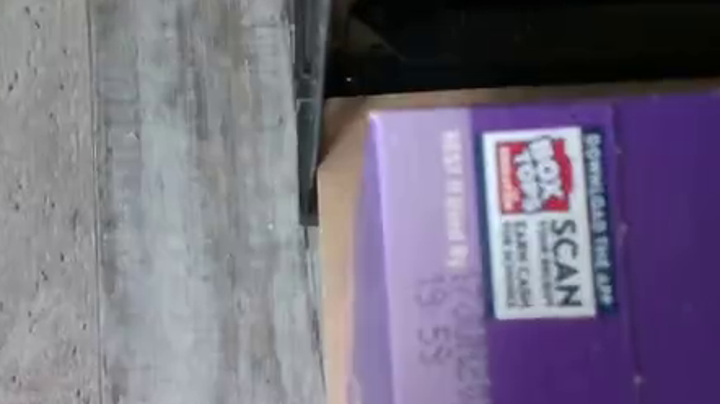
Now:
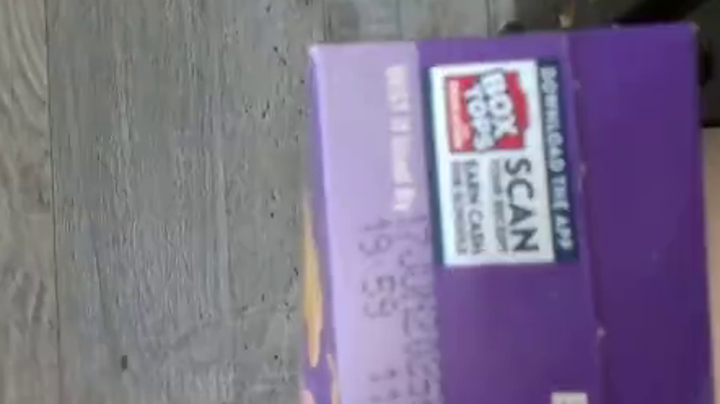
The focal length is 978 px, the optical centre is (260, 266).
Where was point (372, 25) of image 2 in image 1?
out of view
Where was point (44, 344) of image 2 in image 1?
out of view
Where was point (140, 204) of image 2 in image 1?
out of view
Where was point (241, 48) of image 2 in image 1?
out of view
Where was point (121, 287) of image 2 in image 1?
out of view
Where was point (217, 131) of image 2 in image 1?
out of view
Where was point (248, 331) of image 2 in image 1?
out of view
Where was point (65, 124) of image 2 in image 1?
out of view
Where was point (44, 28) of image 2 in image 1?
out of view
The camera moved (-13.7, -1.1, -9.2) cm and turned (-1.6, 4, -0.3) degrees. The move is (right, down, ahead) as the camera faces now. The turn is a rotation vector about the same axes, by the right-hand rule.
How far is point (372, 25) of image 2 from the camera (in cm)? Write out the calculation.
Same point in image 1: out of view, so can't triangulate
Estimated depth ≈ 50.9 cm
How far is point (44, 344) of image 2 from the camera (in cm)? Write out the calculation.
Same point in image 1: out of view, so can't triangulate
Estimated depth ≈ 48.3 cm
